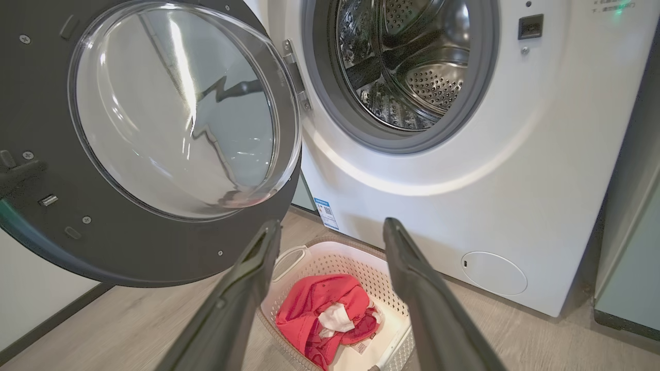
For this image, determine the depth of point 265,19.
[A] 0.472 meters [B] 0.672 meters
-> [A] 0.472 meters
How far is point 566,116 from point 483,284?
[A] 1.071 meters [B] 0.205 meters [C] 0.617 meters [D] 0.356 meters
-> [D] 0.356 meters
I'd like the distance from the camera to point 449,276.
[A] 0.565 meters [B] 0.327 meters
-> [A] 0.565 meters
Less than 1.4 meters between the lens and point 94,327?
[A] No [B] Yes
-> [B] Yes
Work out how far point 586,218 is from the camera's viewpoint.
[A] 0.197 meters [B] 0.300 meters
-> [B] 0.300 meters
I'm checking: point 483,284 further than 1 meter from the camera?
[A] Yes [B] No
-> [B] No
